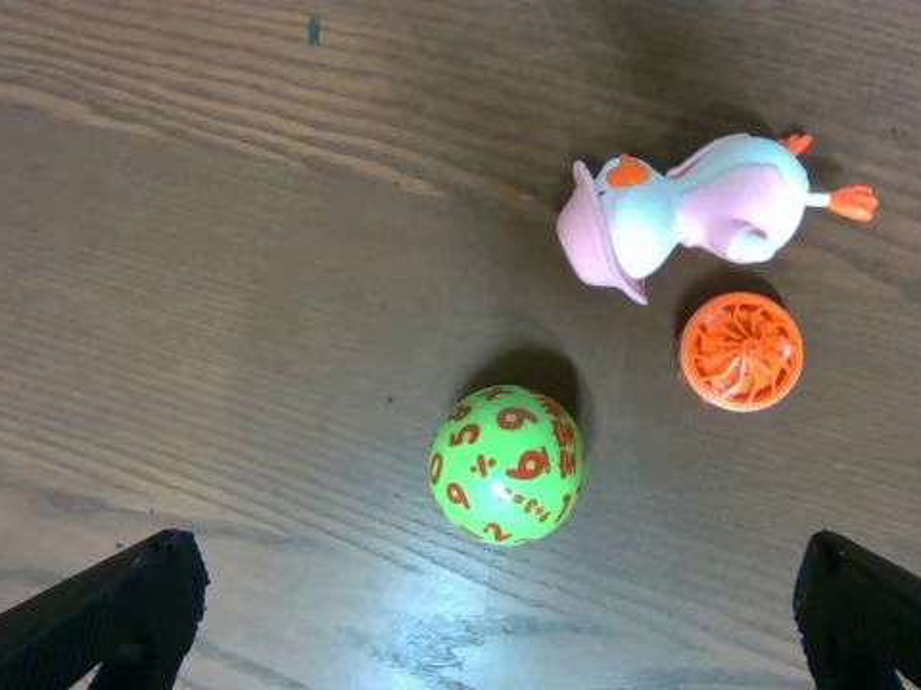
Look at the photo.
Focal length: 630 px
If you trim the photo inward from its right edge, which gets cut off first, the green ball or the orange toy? the orange toy
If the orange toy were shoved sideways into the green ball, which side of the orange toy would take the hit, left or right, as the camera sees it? left
